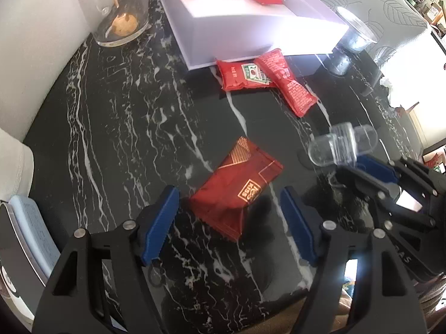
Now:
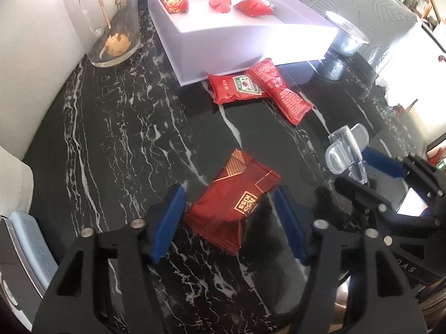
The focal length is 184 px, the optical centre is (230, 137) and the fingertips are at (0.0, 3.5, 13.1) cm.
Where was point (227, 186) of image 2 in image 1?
[231, 173]
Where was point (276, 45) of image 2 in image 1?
[286, 36]
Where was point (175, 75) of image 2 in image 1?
[183, 58]
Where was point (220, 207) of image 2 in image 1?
[224, 194]
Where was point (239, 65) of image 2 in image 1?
[248, 53]
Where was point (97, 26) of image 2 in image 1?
[104, 5]
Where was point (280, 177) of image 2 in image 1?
[282, 167]
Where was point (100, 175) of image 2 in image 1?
[104, 157]
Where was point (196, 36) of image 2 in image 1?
[207, 21]
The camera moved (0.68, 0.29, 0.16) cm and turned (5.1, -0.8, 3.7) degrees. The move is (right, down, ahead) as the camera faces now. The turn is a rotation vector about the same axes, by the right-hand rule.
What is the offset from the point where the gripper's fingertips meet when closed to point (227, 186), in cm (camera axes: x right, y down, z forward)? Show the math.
In image 1: (231, 173)
Lens distortion: small
Corrected for the turn = (231, 173) rotated by (-5.1, 0.8, -3.7) degrees = (237, 190)
Disparity in x = 237 - 227 = 10 px
Pixels from centre = 237 - 230 = 7 px
Depth = (focal length × move right - pixels from centre × move ahead) / disparity = (184 × 0.68 - 7 × 0.16) / 10 = (125.12 - 1.12) / 10 = 124 / 10 = 12.4 cm
Right of the camera = (x - centre x) × depth / focal length = (227 - 230) × 12.4 / 184 = -0.2 cm
Down from the camera = (y - centre y) × depth / focal length = (186 - 137) × 12.4 / 184 = 3.3 cm
From the fingertips = (right, down, depth) - fingertips = (-0.2, 3.3, 12.4) - (0.0, 3.5, 13.1) = (-0.2, -0.2, -0.7) cm
If I closed now, would that point be between the fingertips? yes
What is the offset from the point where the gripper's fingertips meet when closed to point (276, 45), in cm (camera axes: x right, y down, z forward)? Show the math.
In image 1: (286, 36)
Lens distortion: too large to triangulate
Estimated depth ≈ 18.0 cm
Right of the camera ≈ 5.1 cm
Down from the camera ≈ -10.2 cm
From the fingertips = (right, down, depth) - fingertips = (5.1, -10.2, 18.0) - (0.0, 3.5, 13.1) = (5.1, -13.7, 4.9) cm
If I closed now, would that point be between the fingertips? no
